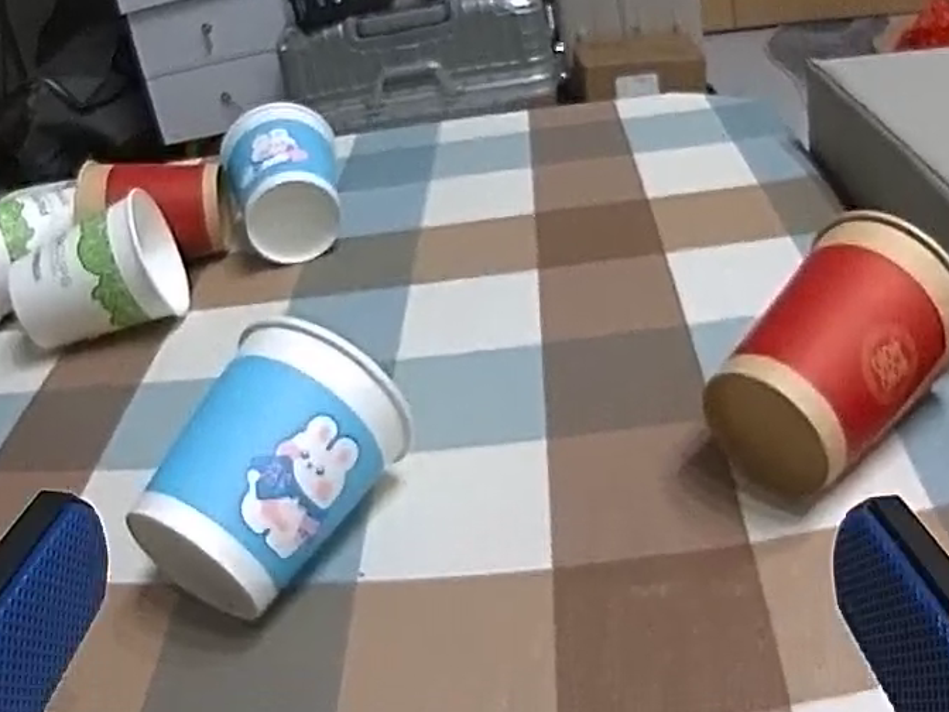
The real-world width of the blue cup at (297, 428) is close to 6 centimetres.
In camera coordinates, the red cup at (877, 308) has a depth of 26 centimetres.
